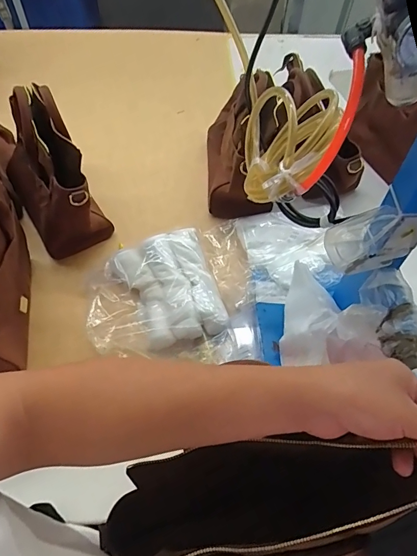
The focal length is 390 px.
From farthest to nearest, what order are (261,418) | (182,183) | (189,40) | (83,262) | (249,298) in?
(189,40) > (182,183) > (83,262) > (249,298) > (261,418)

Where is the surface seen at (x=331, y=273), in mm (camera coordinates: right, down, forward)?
(202, -8, 643)

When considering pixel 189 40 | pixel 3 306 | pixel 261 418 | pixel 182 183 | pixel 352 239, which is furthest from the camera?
pixel 189 40

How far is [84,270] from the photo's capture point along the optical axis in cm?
69.0

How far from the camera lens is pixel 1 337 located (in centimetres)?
53.2

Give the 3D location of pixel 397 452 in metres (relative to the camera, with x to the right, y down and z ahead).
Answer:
(0.149, 0.137, 0.307)

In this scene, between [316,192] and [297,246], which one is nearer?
[297,246]

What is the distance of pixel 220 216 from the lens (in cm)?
75.8

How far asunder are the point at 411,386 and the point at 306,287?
10.10 inches

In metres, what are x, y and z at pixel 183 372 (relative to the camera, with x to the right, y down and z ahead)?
(-0.019, 0.074, 0.304)

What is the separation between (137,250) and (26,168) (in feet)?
0.75

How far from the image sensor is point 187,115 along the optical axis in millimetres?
1201

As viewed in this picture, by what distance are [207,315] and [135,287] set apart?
0.14 meters

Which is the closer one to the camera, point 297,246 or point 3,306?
point 3,306

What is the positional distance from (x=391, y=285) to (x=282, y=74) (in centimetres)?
57.3

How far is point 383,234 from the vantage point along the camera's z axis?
1.357 ft

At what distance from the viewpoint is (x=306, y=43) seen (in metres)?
1.07

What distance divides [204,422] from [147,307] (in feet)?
1.13

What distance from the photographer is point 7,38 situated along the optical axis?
105.2 centimetres

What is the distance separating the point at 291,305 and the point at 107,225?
36.4 centimetres

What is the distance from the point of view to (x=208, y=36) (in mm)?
1080

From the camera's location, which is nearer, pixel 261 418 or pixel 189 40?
pixel 261 418

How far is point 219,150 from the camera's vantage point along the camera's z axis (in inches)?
32.44
